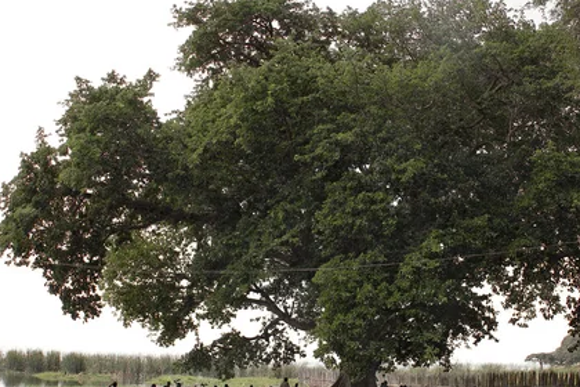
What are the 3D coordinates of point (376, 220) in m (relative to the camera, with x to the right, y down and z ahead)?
(2.70, 0.84, 21.68)

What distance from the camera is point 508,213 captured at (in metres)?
22.2

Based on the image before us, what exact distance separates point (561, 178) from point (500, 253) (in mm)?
3019

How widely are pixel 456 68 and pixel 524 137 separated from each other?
398 centimetres

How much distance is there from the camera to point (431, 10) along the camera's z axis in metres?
24.9

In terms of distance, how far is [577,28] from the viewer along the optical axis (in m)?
12.5

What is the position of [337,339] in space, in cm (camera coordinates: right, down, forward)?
(140, 427, 2027)

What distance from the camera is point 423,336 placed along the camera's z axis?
1998 cm

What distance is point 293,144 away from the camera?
23.5 m

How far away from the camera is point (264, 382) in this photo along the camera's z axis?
2244 inches

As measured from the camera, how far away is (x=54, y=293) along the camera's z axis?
25.6 meters

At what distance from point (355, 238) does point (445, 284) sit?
3.49 metres

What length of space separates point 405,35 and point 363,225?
27.8ft

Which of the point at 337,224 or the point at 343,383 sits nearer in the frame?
the point at 337,224

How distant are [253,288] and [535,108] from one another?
12129 mm

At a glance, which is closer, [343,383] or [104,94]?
[104,94]

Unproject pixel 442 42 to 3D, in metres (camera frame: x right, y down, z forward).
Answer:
(5.30, -5.25, 24.12)

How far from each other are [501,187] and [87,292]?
15.5m

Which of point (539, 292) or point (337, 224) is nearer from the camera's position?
point (337, 224)

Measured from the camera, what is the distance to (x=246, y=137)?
22598 mm

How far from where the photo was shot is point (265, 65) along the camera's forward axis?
898 inches
